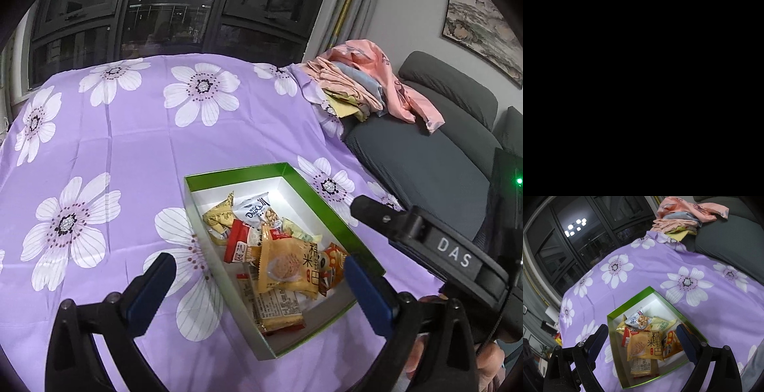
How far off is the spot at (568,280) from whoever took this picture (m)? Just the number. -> 1.055
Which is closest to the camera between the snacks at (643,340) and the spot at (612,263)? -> snacks at (643,340)
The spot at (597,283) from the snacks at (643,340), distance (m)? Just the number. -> 0.544
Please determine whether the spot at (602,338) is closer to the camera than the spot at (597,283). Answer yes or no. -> Yes.
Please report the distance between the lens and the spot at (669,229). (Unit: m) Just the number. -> 0.451
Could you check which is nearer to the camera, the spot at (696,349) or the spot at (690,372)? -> spot at (696,349)
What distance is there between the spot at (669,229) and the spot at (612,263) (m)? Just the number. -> 0.444
